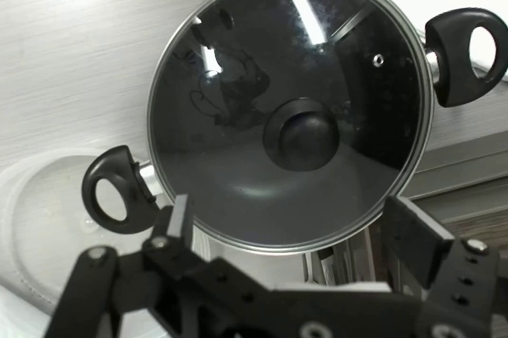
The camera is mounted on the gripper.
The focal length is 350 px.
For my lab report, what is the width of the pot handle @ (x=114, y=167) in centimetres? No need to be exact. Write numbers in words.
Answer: Five centimetres
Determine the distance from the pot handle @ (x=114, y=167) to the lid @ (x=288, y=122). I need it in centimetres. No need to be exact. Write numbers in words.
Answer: Fifteen centimetres
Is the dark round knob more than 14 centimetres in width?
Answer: No
